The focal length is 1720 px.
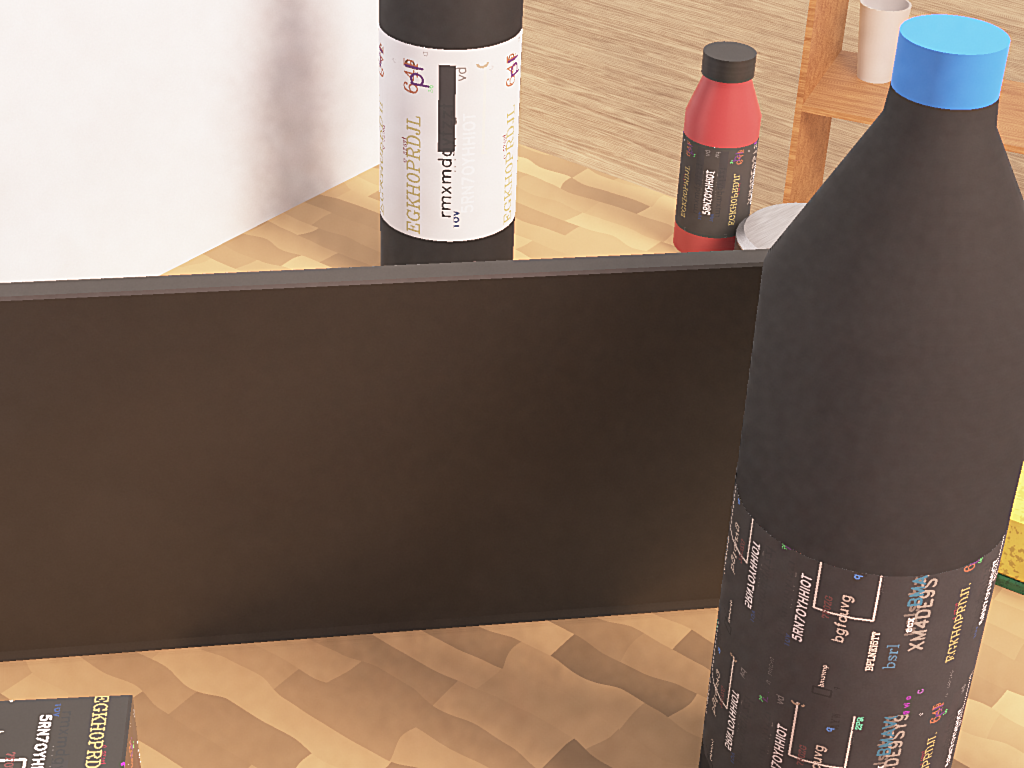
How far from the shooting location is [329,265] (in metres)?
0.992

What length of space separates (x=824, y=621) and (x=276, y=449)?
0.676 ft

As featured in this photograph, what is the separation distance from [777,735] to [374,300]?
196 millimetres

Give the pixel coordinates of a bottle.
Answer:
(718, 150)

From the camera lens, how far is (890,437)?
49.6cm

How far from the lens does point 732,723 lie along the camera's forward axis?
23.11 inches

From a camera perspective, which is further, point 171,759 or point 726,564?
point 171,759

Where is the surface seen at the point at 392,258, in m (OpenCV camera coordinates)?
(-0.067, -0.070, 0.960)

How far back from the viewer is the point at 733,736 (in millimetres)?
589

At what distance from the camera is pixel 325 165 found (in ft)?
3.488

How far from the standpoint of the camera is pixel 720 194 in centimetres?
98.9

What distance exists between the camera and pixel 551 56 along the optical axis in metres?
3.162

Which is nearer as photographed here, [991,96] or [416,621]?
[991,96]

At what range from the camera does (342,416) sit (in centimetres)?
61.0

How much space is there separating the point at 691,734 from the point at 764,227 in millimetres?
378

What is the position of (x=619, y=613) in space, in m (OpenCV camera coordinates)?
(0.046, 0.098, 0.738)

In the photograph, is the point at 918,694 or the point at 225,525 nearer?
the point at 918,694

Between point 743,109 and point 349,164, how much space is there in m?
0.260
